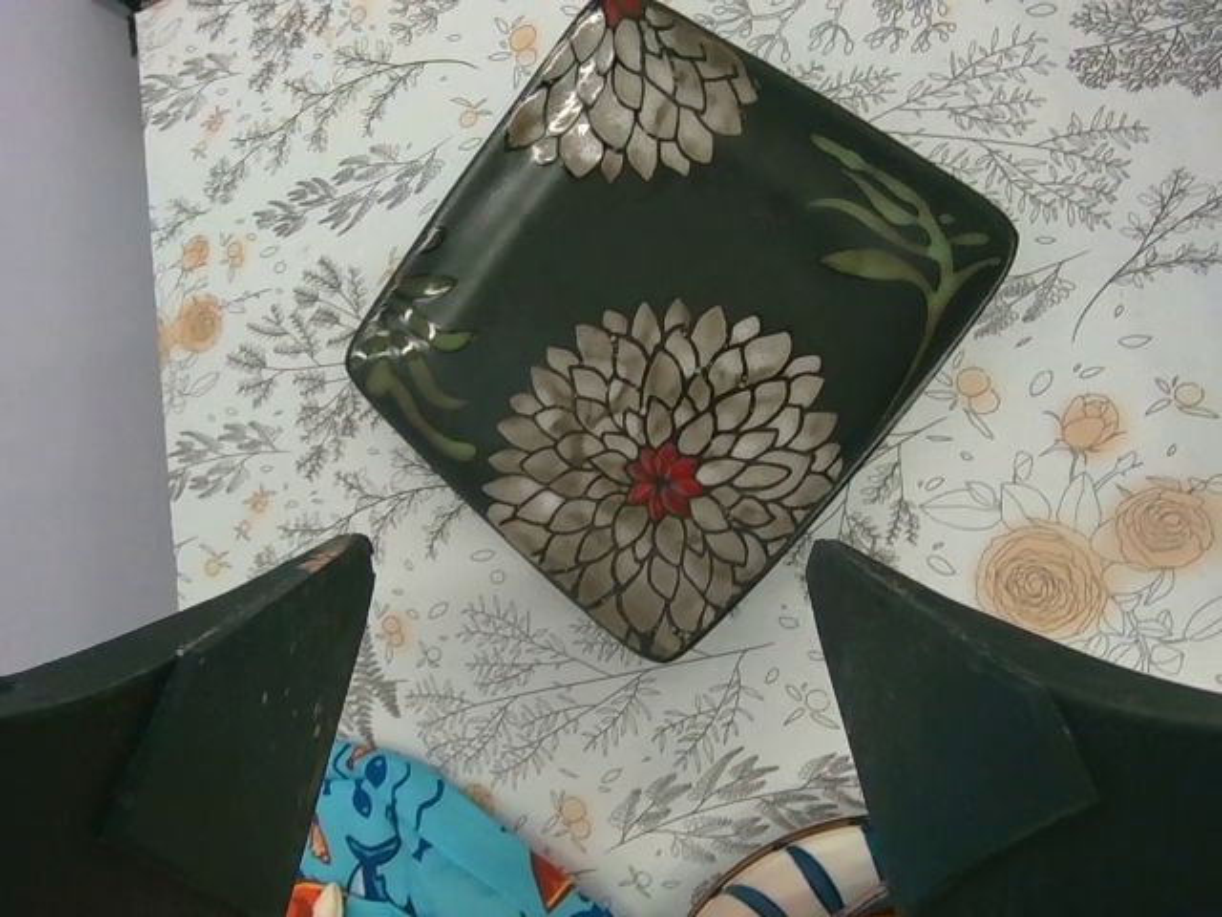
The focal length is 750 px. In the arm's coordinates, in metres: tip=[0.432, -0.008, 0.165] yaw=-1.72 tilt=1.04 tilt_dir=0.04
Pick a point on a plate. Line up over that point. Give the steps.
Plate: pixel (684, 287)
Spot straight below the gripper: (700, 559)
Error right in the image ~ -0.006 m
Error up in the image ~ 0.104 m
Image right, in the arm's axes = (cos(yaw), sin(yaw)) = (cos(-1.72), sin(-1.72)) = (-0.149, -0.989)
Image up, in the arm's axes = (-sin(yaw), cos(yaw)) = (0.989, -0.149)
Move = error right * image right + error up * image up = -0.006 * (-0.149, -0.989) + 0.104 * (0.989, -0.149) = (0.104, -0.010) m
Target = tip + move = (0.432, -0.008) + (0.104, -0.010) = (0.536, -0.018) m
Length of the move = sqrt(0.104**2 + (-0.010)**2) = 0.104 m
Lined up before moving (within 0.02 m)? 0.104 >= 0.02, so no
